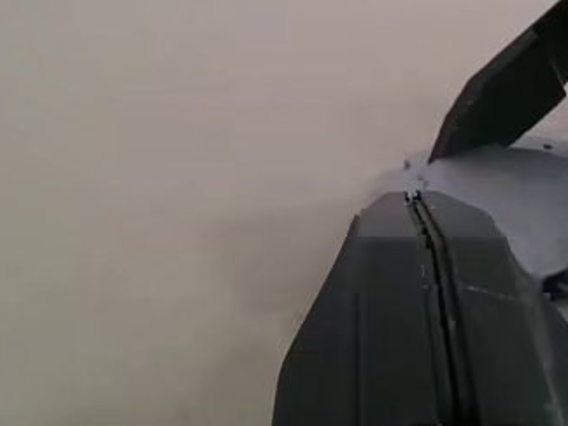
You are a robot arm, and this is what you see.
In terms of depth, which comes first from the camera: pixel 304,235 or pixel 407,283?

Pixel 407,283

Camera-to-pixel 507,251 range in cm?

7.3 cm

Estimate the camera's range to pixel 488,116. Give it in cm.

20.3 cm

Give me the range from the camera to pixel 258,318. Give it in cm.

19.9 cm

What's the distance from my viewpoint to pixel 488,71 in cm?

19.7 cm

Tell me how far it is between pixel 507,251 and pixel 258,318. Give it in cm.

13.2 cm

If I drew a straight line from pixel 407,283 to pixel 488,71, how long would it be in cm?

14.4 cm

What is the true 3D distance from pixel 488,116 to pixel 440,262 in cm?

14.2 cm

